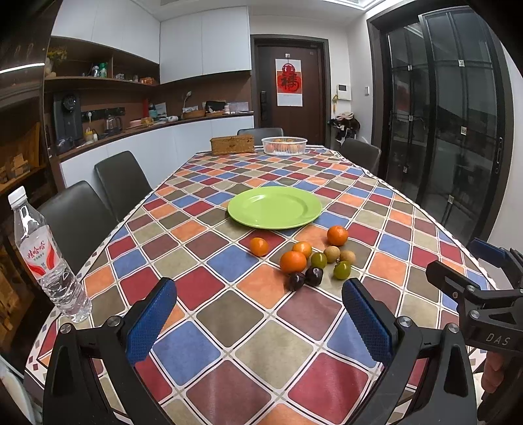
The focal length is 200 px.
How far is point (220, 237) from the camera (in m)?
0.395
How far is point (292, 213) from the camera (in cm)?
45.6
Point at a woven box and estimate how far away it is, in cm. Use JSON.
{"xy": [232, 144], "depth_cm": 109.7}
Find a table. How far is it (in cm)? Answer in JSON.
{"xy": [228, 352], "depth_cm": 19.3}
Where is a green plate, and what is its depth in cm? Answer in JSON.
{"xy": [274, 207], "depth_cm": 48.9}
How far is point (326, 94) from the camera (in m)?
2.051
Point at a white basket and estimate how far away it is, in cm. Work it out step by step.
Pixel: (284, 145)
Endpoints: (262, 146), (306, 146)
Apparent size = 306 − 262 = 44 px
Real size ≈ 24.2 cm
Distance from the camera = focal length × real size / apparent size = 200 × 24.2 / 44 = 110.0 cm
